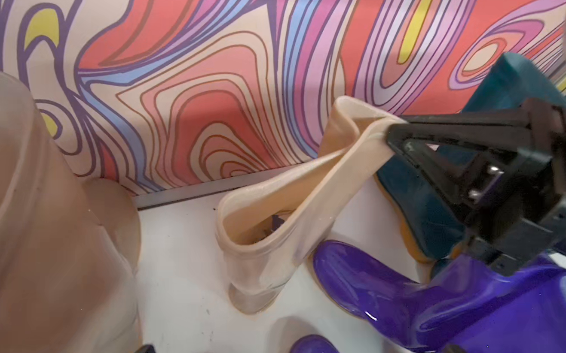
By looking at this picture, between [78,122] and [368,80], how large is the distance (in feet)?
1.322

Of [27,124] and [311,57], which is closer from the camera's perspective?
[27,124]

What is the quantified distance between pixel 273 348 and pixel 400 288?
0.594 feet

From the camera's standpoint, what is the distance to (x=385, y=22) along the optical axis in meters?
0.405

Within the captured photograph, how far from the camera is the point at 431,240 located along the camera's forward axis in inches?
16.80

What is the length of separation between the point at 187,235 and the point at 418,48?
0.447 meters

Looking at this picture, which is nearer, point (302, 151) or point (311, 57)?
point (311, 57)

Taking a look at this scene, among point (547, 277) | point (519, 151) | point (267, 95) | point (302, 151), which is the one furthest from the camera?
point (302, 151)

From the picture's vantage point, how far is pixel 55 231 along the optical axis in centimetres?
17.1

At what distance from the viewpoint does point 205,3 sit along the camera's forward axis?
1.006 ft

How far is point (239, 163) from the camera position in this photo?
0.498m

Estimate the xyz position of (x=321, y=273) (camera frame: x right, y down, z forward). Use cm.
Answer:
(5.5, 13.0, 39.9)

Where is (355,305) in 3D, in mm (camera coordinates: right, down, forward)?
(100, 164, 376)

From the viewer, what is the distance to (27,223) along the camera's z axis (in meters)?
0.152

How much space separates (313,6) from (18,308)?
362mm

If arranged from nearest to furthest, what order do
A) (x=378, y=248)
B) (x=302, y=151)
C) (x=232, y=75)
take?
(x=232, y=75) → (x=378, y=248) → (x=302, y=151)

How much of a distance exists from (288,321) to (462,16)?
1.630 feet

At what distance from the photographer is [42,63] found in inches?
11.47

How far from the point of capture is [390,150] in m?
0.223

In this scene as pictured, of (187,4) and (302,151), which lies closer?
(187,4)

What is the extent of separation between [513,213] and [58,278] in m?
0.265

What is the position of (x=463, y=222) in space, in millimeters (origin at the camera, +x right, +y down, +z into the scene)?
(127, 31, 193)

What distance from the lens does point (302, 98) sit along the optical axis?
449 mm
